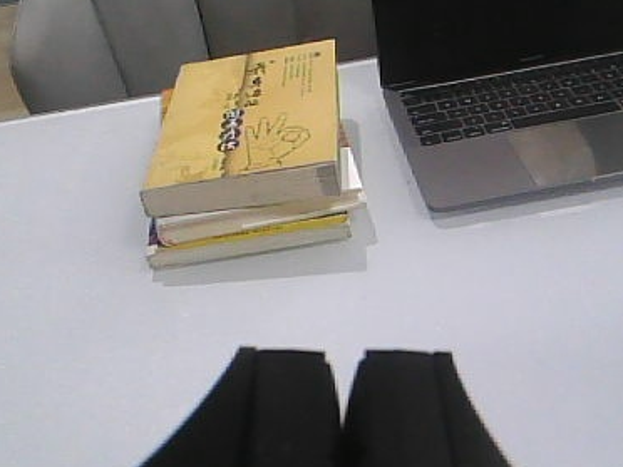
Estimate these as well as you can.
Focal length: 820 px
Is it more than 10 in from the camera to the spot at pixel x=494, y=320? yep
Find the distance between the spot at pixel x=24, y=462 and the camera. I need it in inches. 19
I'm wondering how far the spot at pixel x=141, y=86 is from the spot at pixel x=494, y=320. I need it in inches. 28
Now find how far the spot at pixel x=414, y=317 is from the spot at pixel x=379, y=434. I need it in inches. 18
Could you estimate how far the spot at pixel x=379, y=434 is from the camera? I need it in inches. 4
